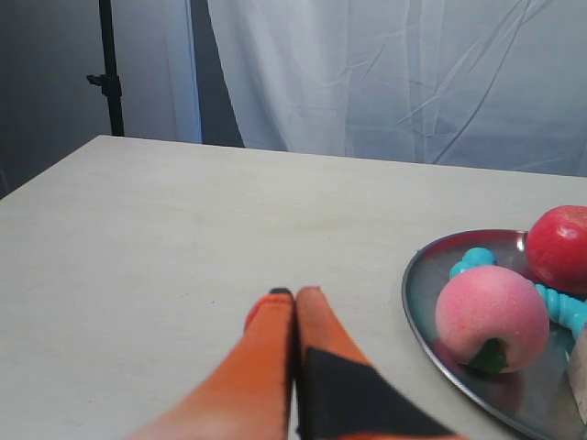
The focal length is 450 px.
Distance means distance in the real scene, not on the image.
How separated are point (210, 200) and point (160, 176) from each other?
101 mm

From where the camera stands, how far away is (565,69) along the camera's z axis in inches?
29.10

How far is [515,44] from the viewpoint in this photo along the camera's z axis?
0.738 m

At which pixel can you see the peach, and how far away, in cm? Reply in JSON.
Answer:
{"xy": [490, 317], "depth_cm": 31.4}

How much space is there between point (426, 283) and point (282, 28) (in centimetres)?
54.4

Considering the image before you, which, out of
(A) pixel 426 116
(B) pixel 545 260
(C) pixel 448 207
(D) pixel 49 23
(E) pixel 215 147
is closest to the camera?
(B) pixel 545 260

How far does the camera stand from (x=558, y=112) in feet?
2.536

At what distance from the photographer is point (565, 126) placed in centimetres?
78.1

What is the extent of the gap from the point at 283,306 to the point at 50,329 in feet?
1.106

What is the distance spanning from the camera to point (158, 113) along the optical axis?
103.9 cm

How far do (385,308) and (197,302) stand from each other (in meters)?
0.167

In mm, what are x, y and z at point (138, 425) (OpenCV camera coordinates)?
(-100, 147, 297)

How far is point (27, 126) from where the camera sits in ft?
3.641

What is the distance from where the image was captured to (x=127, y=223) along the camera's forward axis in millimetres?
512

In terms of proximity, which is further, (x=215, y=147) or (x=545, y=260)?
(x=215, y=147)

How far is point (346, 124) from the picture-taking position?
84.8cm

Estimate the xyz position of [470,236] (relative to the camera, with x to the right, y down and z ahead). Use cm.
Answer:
(18.8, 3.9, 47.8)

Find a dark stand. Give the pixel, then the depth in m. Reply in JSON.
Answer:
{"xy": [111, 74], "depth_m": 0.802}

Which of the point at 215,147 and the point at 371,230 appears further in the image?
the point at 215,147
